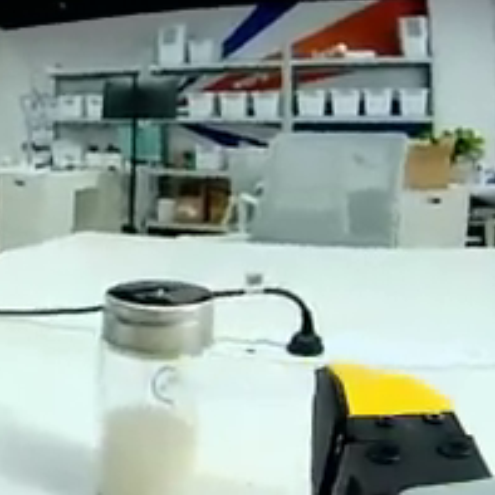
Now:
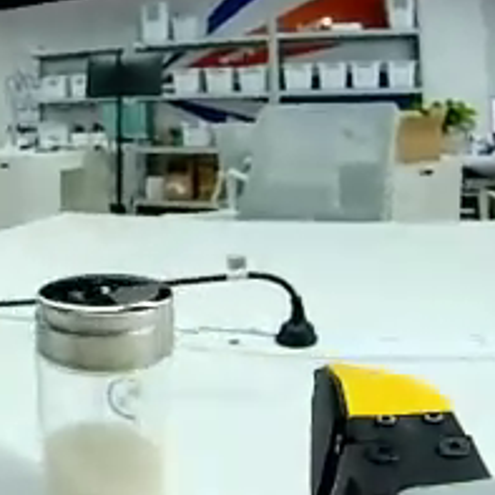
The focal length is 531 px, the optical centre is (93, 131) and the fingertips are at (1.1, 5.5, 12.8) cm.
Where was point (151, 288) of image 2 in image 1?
[195, 292]
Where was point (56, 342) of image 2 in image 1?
[121, 331]
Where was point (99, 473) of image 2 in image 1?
[146, 443]
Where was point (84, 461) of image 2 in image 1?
[128, 437]
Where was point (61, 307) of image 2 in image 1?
[126, 304]
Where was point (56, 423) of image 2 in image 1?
[107, 405]
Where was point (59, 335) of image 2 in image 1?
[124, 325]
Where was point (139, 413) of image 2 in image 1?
[177, 398]
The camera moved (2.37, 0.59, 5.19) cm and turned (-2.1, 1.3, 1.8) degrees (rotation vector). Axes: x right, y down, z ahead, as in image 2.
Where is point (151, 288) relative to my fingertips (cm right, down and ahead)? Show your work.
Match in image 1: (195, 292)
Lens distortion: too large to triangulate
Estimated depth ≈ 20.2 cm
Right of the camera ≈ 2.3 cm
Down from the camera ≈ 6.2 cm
From the fingertips = (right, down, depth) - fingertips = (2.3, 6.2, 20.2) - (1.1, 5.5, 12.8) = (1.2, 0.7, 7.4) cm
Would closing now pinch that exact spot? no
